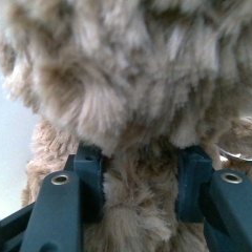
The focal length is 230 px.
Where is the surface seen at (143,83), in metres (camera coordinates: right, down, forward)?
(0.005, -0.012, 0.063)

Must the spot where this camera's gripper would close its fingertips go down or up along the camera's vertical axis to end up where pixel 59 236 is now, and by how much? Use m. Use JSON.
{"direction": "down", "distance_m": 0.017}

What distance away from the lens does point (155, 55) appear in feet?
0.195

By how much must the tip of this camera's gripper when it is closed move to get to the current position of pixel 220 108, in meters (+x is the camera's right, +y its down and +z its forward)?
(0.025, -0.012, -0.042)

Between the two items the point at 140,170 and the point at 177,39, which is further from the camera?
the point at 140,170

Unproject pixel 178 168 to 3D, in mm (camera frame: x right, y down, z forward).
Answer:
(18, 15, 79)

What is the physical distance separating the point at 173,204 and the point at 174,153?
17mm

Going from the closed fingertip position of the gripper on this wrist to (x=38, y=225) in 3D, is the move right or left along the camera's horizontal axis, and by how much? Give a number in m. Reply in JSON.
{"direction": "left", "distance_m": 0.023}

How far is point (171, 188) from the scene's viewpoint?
0.258 ft

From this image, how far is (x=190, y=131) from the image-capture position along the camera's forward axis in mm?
73

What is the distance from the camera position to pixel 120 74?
0.201 ft

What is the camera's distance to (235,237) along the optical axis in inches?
2.06

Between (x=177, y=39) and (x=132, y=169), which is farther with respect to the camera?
(x=132, y=169)

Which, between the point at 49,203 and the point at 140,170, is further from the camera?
the point at 140,170

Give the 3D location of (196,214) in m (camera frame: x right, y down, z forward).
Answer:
(0.023, 0.029, 0.076)

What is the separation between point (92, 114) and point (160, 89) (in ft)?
0.066

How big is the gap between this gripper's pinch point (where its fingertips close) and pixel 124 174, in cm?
3.7

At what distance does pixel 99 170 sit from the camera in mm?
72

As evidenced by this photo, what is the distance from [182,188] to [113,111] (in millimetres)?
35

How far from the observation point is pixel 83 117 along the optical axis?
0.217 ft

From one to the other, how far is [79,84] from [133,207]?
0.043m

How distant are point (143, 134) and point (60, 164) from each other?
40 millimetres

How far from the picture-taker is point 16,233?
0.060 m

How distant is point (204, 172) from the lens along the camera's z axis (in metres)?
0.073
